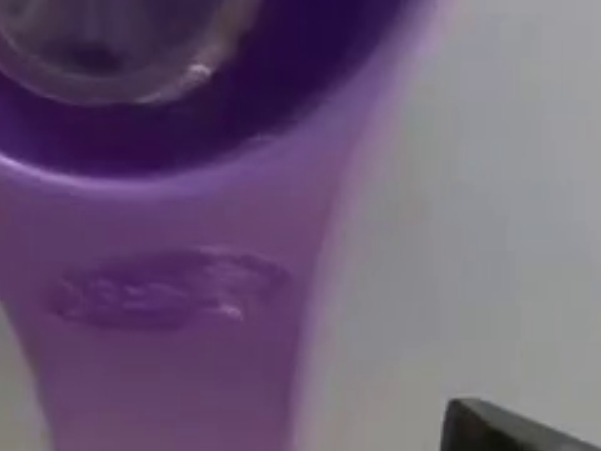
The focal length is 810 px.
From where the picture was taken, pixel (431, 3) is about 0.14 m away.
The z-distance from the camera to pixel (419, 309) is 0.15 m.
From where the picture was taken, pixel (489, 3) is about 0.15 m away.
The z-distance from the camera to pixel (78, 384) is 0.13 m.
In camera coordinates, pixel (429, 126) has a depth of 0.15 m.
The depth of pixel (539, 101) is 0.15 m.
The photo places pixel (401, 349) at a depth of 0.15 m.
